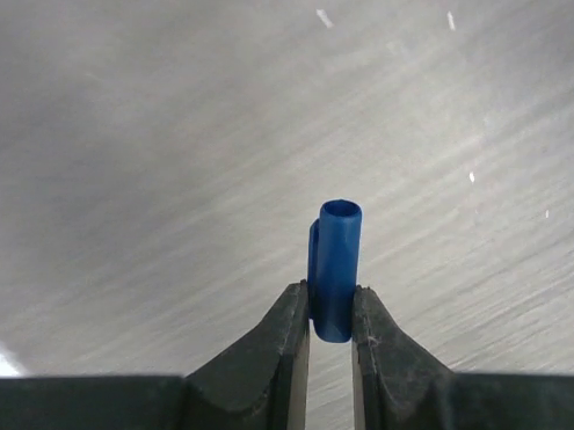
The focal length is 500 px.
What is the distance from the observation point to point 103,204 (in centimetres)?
25.8

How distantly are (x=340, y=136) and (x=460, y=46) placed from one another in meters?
0.067

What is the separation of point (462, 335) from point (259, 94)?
17.0 centimetres

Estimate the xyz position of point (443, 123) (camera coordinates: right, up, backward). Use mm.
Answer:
(74, 43, -233)

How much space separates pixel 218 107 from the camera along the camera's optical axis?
0.778 ft

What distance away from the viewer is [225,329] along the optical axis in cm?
27.9

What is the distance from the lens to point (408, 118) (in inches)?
9.17

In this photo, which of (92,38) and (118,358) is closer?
(92,38)

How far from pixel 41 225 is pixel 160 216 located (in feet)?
0.199

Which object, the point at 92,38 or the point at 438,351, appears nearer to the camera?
the point at 92,38

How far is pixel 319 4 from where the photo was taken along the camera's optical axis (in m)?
0.219

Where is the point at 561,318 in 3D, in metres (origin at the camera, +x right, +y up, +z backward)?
(0.154, -0.058, -0.264)

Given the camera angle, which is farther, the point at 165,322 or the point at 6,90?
the point at 165,322

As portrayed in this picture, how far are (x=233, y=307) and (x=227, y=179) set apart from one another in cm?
7.2

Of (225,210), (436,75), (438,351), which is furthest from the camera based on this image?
(438,351)

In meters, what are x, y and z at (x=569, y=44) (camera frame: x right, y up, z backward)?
(0.128, 0.077, -0.216)

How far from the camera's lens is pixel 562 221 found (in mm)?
245

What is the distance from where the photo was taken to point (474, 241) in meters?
0.252

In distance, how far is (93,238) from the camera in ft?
0.867

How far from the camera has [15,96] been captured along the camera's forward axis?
0.242m

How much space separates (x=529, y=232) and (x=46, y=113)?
24.2 centimetres

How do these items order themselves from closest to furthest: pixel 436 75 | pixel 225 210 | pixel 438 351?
pixel 436 75 < pixel 225 210 < pixel 438 351

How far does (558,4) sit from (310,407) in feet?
0.812
